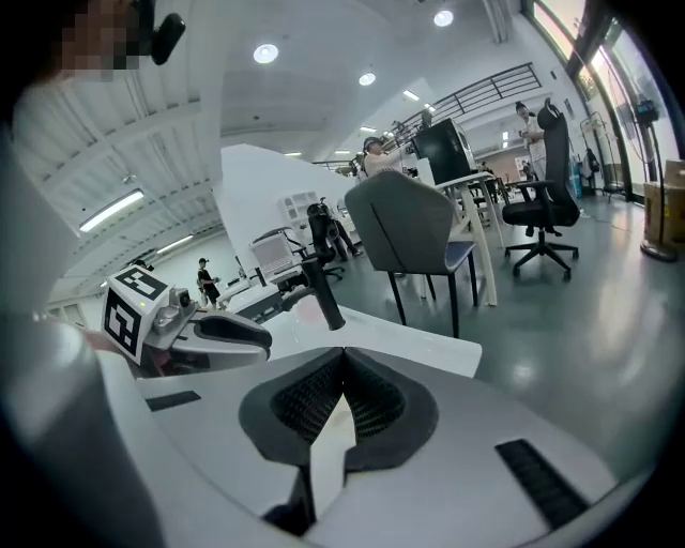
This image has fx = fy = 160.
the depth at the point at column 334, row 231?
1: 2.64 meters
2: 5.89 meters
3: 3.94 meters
1

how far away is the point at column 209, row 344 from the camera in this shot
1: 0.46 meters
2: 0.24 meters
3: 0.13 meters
3

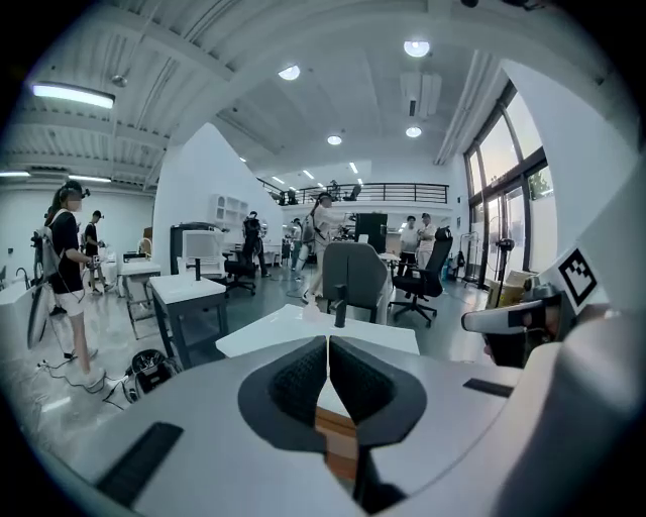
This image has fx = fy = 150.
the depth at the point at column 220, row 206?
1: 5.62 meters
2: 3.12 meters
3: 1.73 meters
2

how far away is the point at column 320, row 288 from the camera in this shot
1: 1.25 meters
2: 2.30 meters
2

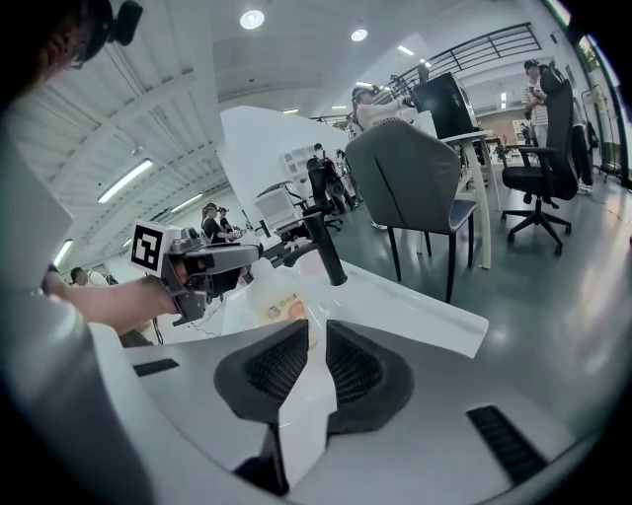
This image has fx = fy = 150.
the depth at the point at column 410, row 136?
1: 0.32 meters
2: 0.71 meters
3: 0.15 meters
1

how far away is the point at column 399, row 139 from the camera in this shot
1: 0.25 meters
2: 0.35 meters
2

